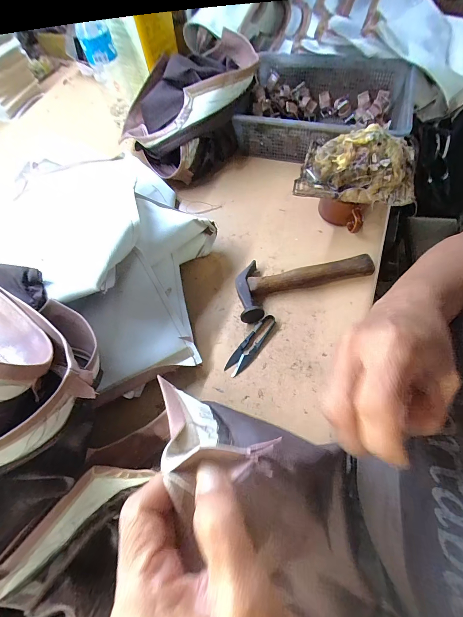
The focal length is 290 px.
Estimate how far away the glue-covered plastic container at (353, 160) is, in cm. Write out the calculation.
Edge pixels: (294, 181), (413, 181)
Actual size ≈ 16.7 cm
Apparent size = 413 − 294 = 119 px
Distance from the camera = focal length × actual size ÷ apparent size = 290 × 16.7 ÷ 119 = 40.7 cm
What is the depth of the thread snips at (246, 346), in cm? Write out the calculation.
Edge pixels: (272, 315), (225, 371)
Actual size ≈ 10.1 cm
Apparent size = √((272 − 225)² + (371 − 315)²) = 73 px
Distance from the camera = focal length × actual size ÷ apparent size = 290 × 10.1 ÷ 73 = 40.1 cm
